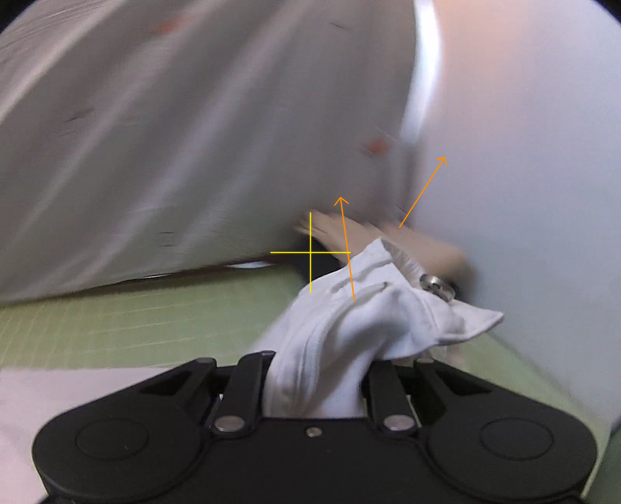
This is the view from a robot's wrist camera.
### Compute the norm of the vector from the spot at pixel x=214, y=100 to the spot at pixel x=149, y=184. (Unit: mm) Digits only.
174

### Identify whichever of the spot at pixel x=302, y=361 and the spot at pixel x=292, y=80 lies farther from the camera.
spot at pixel x=292, y=80

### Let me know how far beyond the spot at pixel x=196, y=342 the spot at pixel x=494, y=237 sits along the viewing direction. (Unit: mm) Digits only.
67

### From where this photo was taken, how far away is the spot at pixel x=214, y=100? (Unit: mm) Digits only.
382

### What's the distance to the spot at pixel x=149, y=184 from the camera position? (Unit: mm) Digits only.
408

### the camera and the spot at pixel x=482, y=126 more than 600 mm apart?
no

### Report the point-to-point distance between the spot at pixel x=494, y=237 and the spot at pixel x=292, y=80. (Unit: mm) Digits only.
443

